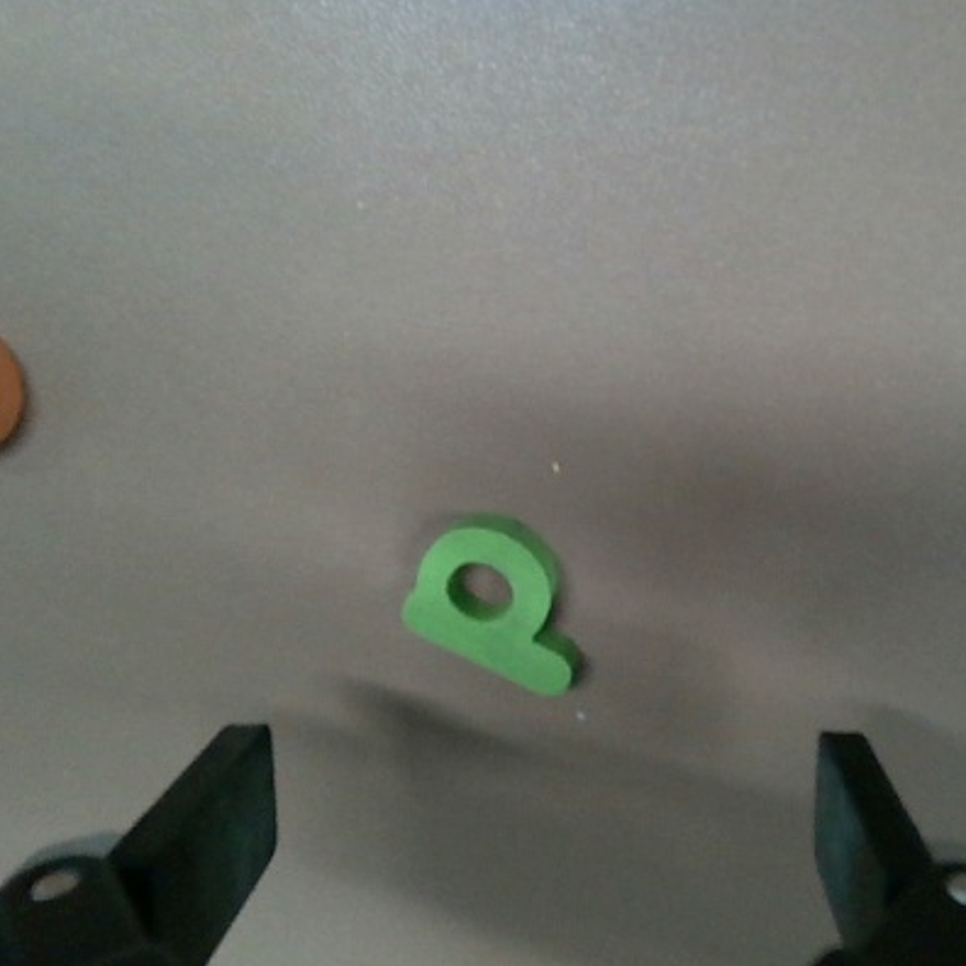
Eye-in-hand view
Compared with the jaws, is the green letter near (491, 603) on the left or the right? Left.
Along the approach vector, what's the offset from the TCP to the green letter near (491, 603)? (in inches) 0.4 in.
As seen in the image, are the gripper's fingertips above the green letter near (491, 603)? No.
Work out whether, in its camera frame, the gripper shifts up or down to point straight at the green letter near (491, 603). Up.
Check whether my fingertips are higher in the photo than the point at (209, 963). Yes.
